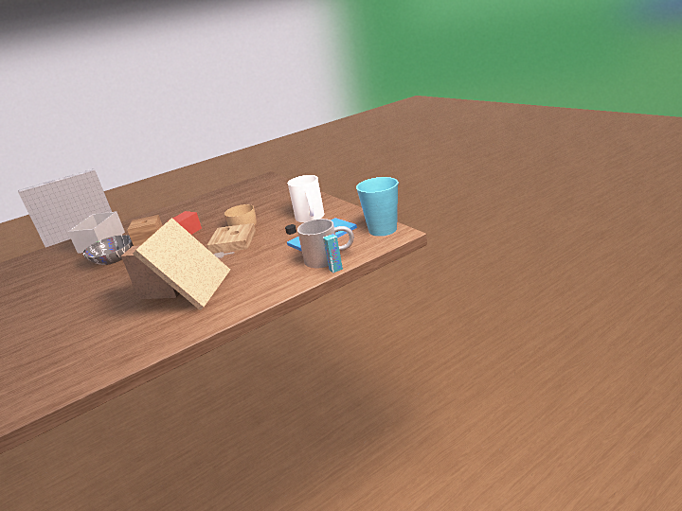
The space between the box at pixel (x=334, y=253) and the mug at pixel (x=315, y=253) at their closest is 0.017 m.
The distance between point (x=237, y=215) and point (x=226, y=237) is 0.154 m.
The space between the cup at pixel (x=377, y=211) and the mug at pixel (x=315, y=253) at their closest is 0.076 m.
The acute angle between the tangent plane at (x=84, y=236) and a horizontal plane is 90 deg.
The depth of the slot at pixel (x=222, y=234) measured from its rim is 0.009 m.
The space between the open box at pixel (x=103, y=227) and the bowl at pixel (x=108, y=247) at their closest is 0.018 m.
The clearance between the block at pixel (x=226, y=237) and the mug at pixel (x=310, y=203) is 0.105 m.
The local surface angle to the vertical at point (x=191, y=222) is 1 deg.
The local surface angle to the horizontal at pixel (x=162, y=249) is 54 deg.
